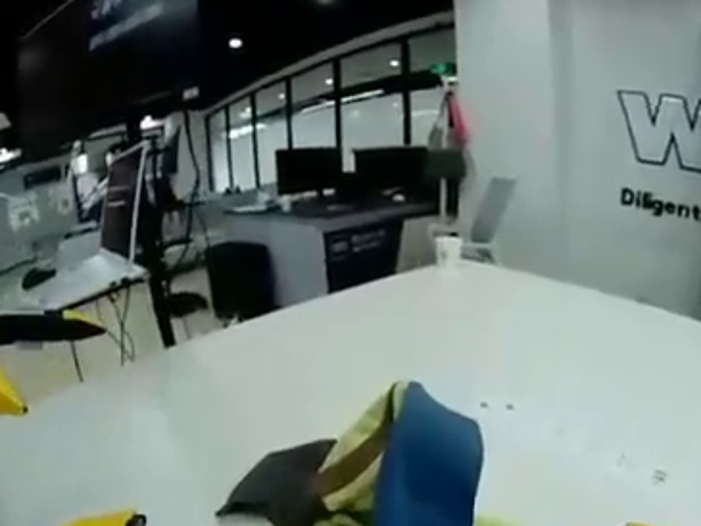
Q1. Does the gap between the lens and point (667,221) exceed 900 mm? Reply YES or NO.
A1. YES

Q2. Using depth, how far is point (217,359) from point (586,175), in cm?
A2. 248.2

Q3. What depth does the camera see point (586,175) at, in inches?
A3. 88.7

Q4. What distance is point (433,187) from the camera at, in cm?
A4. 281.9

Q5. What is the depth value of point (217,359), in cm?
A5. 60.8

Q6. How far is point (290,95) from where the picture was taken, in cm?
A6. 520.6

